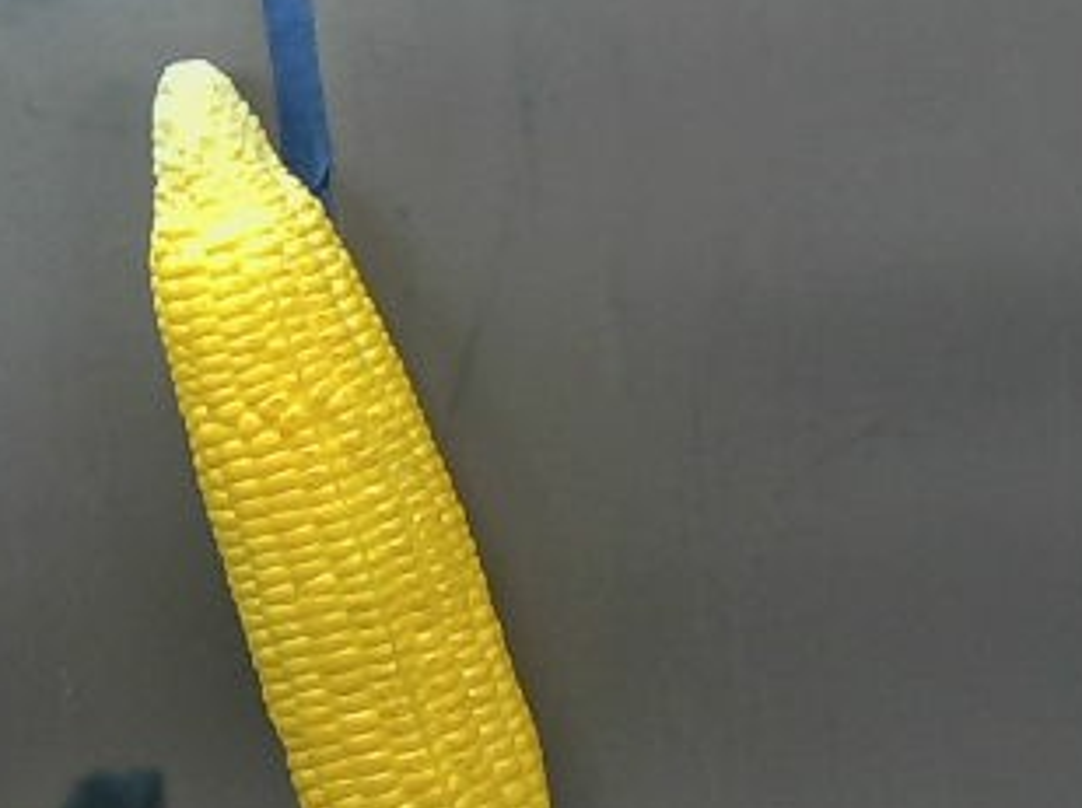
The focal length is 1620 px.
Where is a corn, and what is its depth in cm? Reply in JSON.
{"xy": [369, 624], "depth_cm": 32.0}
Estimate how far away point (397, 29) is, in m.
0.353
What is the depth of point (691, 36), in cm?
35.4
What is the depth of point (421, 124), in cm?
35.6
